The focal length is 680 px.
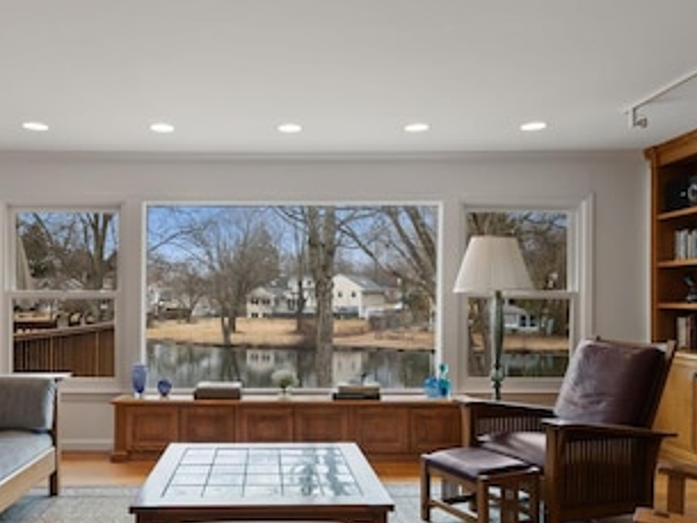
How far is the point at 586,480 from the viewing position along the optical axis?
3251 mm

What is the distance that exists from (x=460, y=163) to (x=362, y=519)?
363cm

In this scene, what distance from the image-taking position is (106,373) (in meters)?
5.29

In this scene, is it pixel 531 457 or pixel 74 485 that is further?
pixel 74 485

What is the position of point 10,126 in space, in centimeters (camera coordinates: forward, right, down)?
(445, -222, -87)

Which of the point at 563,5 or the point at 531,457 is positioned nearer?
the point at 563,5

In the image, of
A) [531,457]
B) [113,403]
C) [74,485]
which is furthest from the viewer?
[113,403]

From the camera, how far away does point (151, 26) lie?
2.86 meters

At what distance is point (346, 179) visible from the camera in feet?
17.6

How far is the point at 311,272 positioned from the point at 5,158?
252cm

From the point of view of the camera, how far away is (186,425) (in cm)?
486

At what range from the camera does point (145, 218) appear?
5335 mm

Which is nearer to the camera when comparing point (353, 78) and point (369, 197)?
point (353, 78)

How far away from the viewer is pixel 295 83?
3.62m

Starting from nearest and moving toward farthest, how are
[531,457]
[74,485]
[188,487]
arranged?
[188,487] < [531,457] < [74,485]

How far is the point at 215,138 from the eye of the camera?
4.78m

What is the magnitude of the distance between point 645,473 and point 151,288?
12.4 ft

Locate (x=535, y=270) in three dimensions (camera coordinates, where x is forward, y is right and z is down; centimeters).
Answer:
(556, 151, 9)

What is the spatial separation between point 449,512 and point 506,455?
0.41 m

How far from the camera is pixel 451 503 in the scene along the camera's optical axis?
3.57m

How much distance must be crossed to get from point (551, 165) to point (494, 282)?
5.25 feet

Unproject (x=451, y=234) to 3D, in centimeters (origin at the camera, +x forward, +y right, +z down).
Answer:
(540, 80, -20)

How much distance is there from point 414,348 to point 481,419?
68.8 inches
